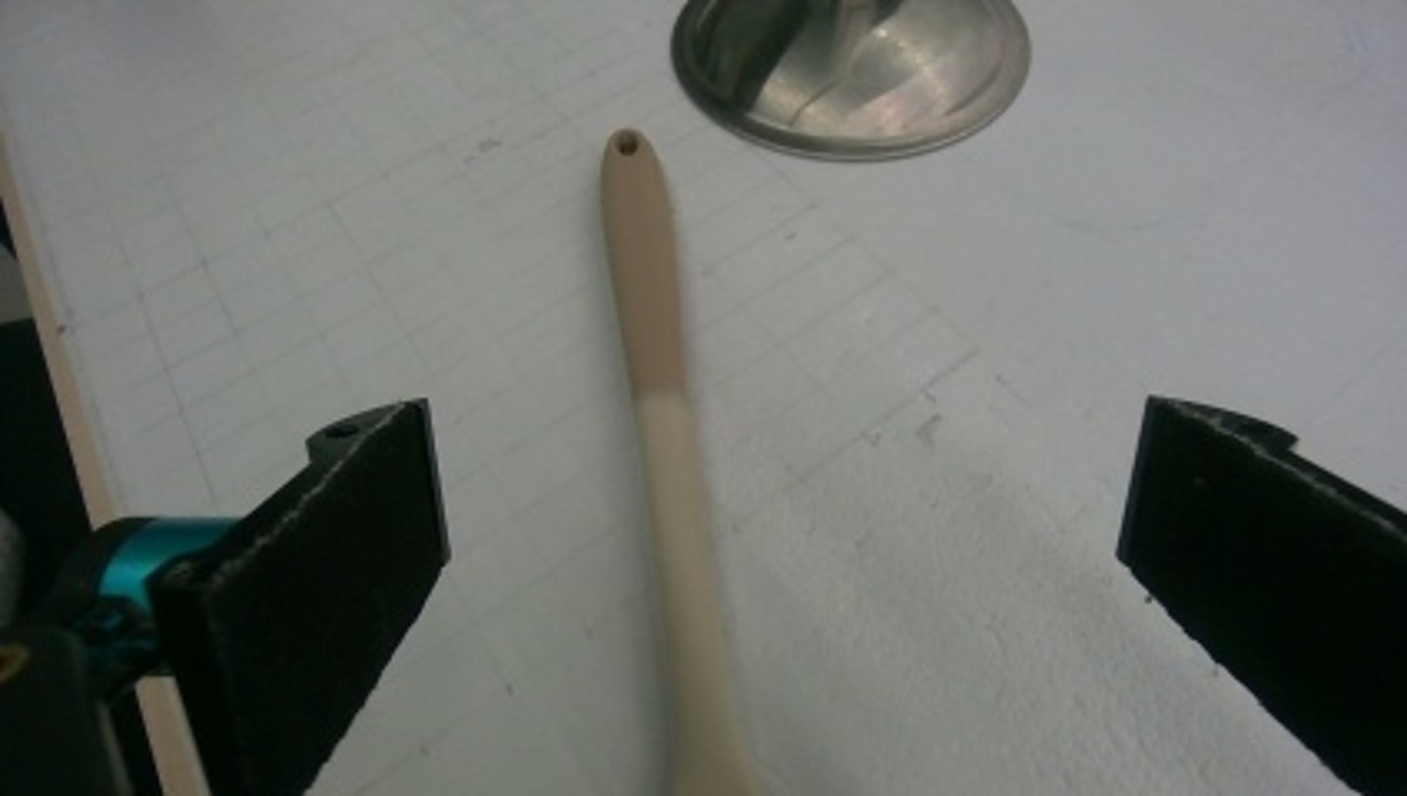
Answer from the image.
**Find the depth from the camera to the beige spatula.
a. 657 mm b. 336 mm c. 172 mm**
c

